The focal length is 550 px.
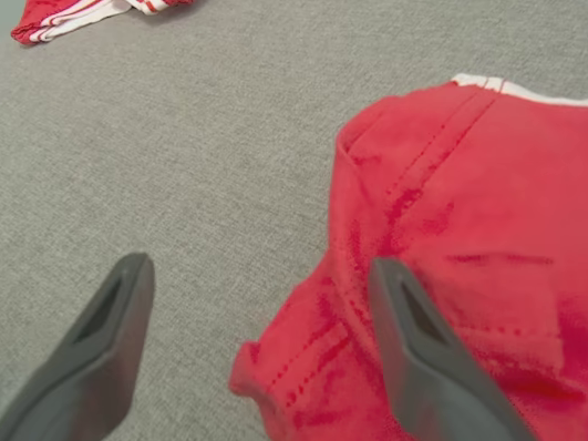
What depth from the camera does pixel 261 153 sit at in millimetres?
240

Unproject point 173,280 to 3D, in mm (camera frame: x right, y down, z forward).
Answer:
(-46, 23, 207)

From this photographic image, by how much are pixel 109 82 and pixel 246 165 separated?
0.143 meters

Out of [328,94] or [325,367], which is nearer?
[325,367]

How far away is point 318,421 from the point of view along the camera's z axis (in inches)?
4.62

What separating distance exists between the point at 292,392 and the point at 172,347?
81mm

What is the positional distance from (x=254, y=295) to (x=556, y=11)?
0.626 ft

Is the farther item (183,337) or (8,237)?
(8,237)

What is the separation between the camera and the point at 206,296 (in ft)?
0.646

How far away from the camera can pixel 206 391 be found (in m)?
0.173

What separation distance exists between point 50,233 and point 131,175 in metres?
0.047

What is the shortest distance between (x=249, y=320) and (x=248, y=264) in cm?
2.4

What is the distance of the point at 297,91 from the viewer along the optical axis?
0.865 ft

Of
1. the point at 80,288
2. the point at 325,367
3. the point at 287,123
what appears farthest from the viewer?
the point at 287,123

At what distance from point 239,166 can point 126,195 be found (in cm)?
5.6

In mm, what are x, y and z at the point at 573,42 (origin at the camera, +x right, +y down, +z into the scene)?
(115, -74, 238)

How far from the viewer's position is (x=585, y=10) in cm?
25.4

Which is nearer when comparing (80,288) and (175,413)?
(175,413)

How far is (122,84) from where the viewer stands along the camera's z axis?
32.1cm

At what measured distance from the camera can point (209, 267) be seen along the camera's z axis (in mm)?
205

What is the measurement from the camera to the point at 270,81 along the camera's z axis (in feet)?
0.905

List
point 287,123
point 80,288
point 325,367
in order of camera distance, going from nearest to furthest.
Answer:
point 325,367 < point 80,288 < point 287,123

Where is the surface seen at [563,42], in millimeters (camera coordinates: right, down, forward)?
(112, -74, 240)
